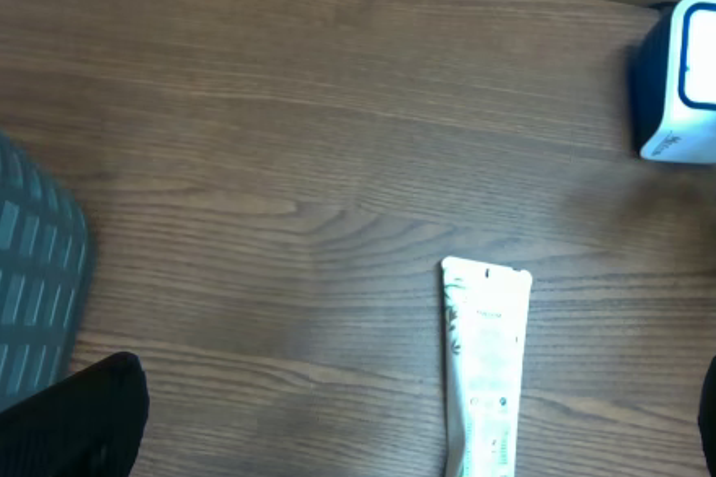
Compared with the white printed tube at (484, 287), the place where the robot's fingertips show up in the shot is lower.
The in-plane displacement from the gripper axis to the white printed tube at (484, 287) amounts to 0.054 m right and 0.177 m down.
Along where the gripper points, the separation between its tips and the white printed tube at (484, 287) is 0.276 m.
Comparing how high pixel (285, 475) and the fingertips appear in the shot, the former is lower.
